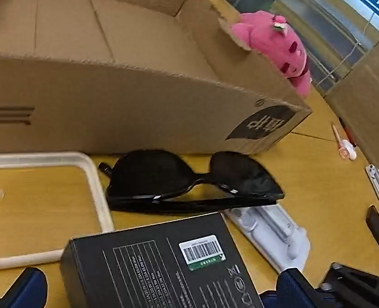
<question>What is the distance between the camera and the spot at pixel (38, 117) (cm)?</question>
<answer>15.0</answer>
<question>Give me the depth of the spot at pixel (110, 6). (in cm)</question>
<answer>39.4</answer>
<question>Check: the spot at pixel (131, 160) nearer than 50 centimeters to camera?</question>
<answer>yes</answer>
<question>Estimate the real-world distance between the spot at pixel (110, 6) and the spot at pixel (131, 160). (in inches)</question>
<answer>12.4</answer>
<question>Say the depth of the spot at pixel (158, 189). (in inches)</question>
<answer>7.5</answer>
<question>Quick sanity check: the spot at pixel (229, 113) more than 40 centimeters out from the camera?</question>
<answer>no</answer>
